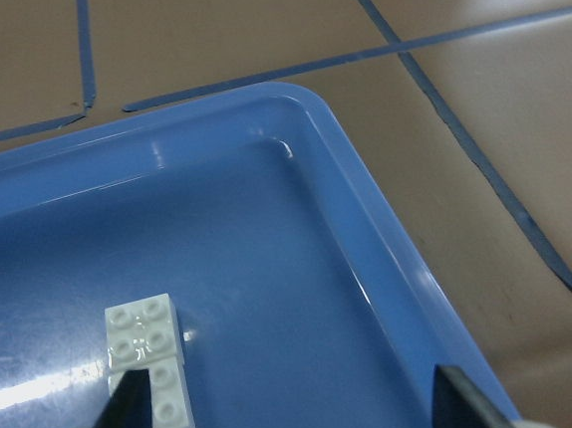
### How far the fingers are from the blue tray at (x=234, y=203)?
14.2cm.

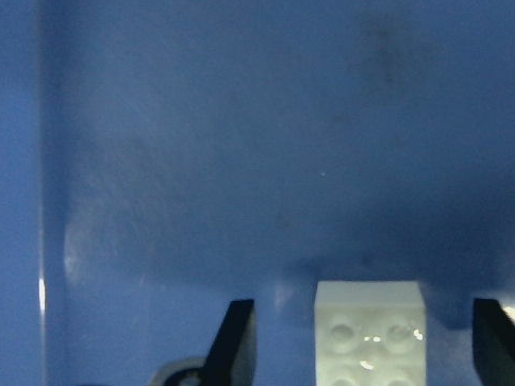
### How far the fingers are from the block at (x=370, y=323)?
1.6cm.

